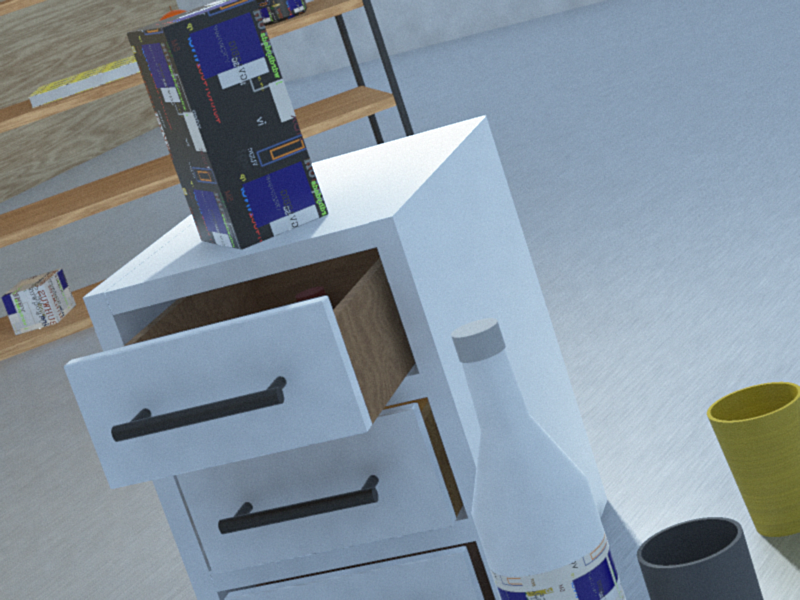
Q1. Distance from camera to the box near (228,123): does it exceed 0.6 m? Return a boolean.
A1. True

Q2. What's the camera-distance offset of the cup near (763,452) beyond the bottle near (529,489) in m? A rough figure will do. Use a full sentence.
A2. Seen from the camera, the cup near (763,452) lies further off than the bottle near (529,489) by about 0.3 m.

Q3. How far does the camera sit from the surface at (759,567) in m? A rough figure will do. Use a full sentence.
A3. The distance between the camera and the surface at (759,567) comes out to 1.4 m.

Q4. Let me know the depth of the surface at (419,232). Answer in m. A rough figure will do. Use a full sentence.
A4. The surface at (419,232) lies at roughly 1.3 m from the camera.

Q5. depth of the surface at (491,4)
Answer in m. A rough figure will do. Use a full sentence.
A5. From where the picture was taken, the surface at (491,4) is about 5.3 m away.

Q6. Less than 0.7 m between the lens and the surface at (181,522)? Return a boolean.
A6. False

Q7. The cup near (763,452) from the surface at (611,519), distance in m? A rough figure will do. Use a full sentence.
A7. The direct distance between the cup near (763,452) and the surface at (611,519) works out to 0.2 m.

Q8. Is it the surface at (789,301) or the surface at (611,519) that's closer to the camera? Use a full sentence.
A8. Depth-wise, of the surface at (789,301) and the surface at (611,519), the nearer is the surface at (611,519).

